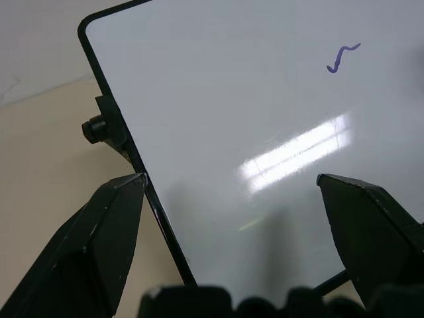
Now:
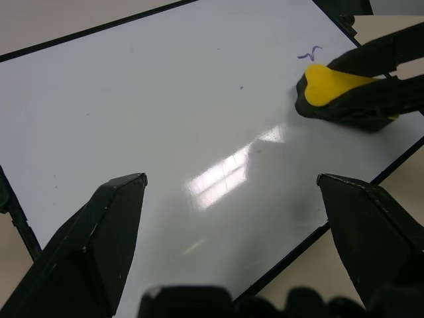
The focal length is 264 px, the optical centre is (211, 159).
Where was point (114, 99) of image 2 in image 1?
[214, 47]
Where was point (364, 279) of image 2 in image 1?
on the gripper
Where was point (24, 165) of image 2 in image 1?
[126, 109]
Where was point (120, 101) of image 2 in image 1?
[219, 50]
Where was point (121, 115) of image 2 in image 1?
[221, 65]
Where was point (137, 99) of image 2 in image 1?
[238, 49]
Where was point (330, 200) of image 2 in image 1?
on the gripper
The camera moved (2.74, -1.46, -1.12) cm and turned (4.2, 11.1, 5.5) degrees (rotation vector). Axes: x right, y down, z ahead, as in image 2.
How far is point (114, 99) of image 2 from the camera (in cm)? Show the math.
Match in image 1: (214, 47)
Lens distortion: small
With the camera's turn undone = (214, 47) rotated by (-4.2, -11.1, -5.5) degrees = (153, 70)
Parallax in x = 153 - 114 = 39 px
Pixels from centre = 153 - 211 = -58 px
Depth = (focal length × move right - pixels from centre × move ahead) / parallax = (264 × 2.74 - (-58) × (-1.12)) / 39 = (723.36 - 64.96) / 39 = 658.4 / 39 = 16.9 cm
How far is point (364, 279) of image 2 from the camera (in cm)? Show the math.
Match in image 1: it moves with the camera, so can't triangulate
Estimated depth ≈ 7.4 cm
